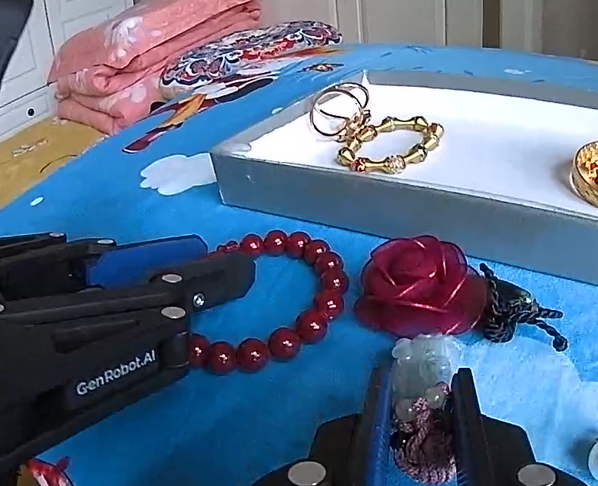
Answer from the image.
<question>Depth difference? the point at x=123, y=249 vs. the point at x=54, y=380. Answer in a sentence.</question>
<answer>My estimate is 9.5 cm.</answer>
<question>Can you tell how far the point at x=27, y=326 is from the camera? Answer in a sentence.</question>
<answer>I'd estimate 10.6 cm.</answer>
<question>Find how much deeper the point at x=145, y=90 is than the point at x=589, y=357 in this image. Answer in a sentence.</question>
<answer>My estimate is 97.4 cm.</answer>
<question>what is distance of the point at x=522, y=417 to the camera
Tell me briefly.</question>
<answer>Close to 12.2 cm.</answer>
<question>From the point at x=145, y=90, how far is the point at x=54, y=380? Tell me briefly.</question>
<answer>Approximately 114.1 cm.</answer>
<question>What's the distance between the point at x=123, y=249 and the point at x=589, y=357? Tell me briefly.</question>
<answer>Somewhere around 18.2 cm.</answer>
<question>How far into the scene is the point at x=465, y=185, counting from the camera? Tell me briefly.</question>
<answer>Depth: 23.8 cm.</answer>
